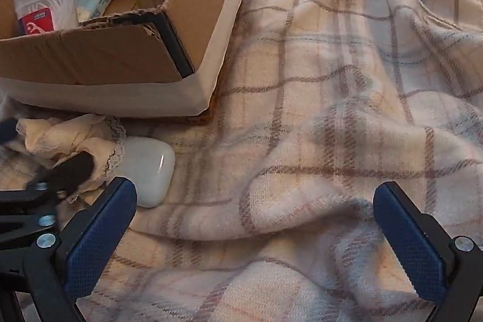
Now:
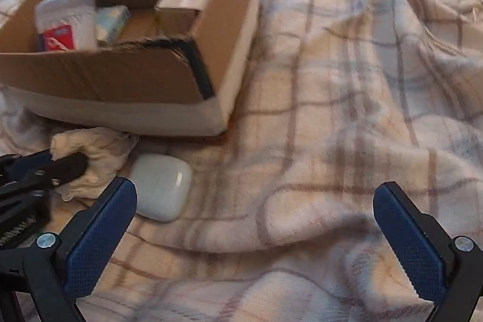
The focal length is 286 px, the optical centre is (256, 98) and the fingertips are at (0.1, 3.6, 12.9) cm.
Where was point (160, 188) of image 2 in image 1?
[142, 172]
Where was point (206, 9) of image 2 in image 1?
out of view
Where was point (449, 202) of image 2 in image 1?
[448, 185]
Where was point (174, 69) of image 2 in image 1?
[149, 46]
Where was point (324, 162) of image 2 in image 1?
[312, 142]
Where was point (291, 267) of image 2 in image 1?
[277, 256]
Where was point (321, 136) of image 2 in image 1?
[310, 114]
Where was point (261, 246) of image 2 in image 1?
[245, 234]
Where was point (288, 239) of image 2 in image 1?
[274, 227]
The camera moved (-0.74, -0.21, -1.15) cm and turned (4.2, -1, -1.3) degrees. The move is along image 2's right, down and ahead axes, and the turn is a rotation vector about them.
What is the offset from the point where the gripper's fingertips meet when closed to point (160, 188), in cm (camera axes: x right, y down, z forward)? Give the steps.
Same point in image 1: (142, 172)
Lens distortion: too large to triangulate
Depth ≈ 18.5 cm
Right of the camera ≈ -6.7 cm
Down from the camera ≈ 6.3 cm
From the fingertips = (right, down, depth) − fingertips = (-6.7, 6.3, 18.5) − (0.1, 3.6, 12.9) = (-6.8, 2.7, 5.6) cm
Is that point where the fingertips would close? no
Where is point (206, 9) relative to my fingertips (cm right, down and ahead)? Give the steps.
Same point in image 1: out of view, so can't triangulate
Depth ≈ 14.5 cm
Right of the camera ≈ -2.6 cm
Down from the camera ≈ -4.7 cm
From the fingertips = (right, down, depth) − fingertips = (-2.6, -4.7, 14.5) − (0.1, 3.6, 12.9) = (-2.7, -8.3, 1.6) cm
Is that point where the fingertips would close? no
